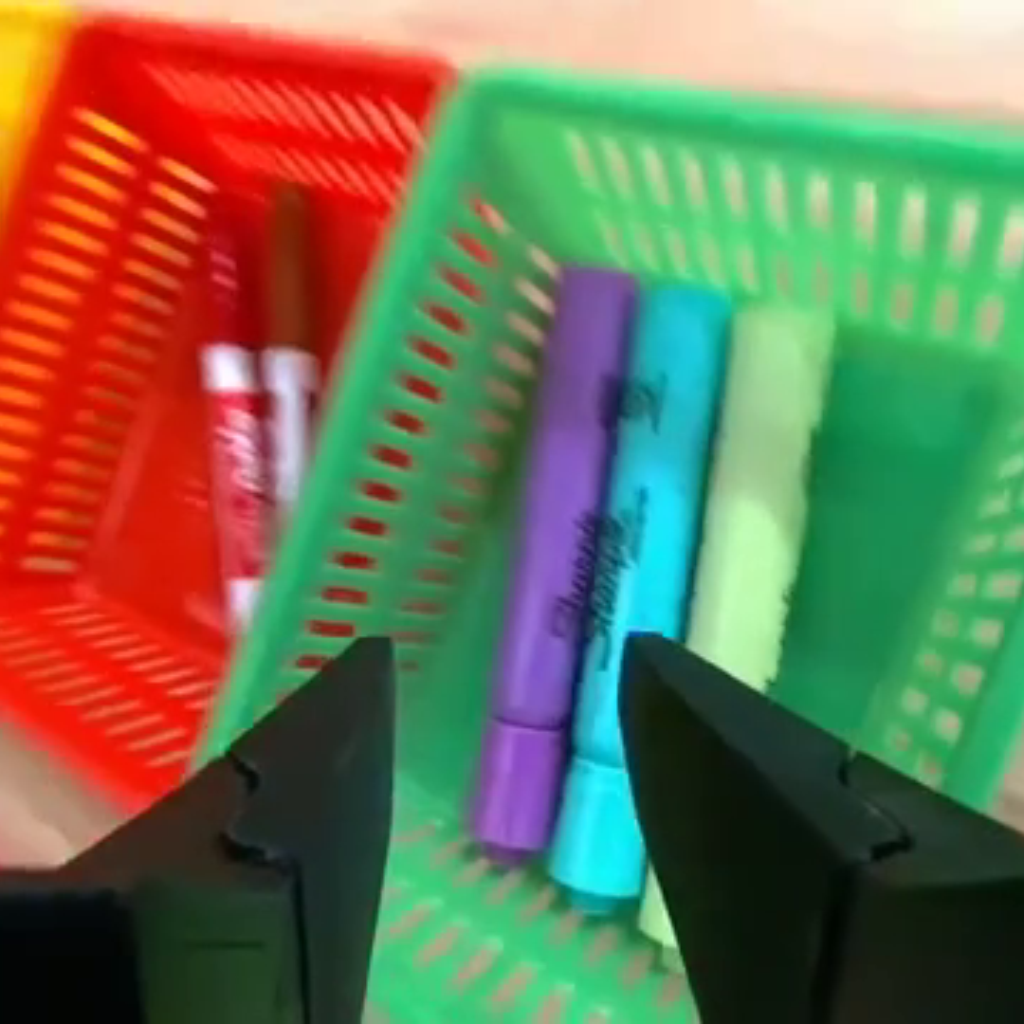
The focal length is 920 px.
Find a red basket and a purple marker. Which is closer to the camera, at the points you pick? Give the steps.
Red basket: at (49, 584), depth: about 25.3 cm
Purple marker: at (587, 345), depth: about 18.3 cm
Comparison: 18.3 < 25.3
Answer: purple marker
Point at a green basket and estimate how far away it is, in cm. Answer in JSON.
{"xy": [1002, 254], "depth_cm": 13.6}
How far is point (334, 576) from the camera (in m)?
0.172
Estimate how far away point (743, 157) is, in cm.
14.1
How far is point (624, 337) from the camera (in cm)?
18.3
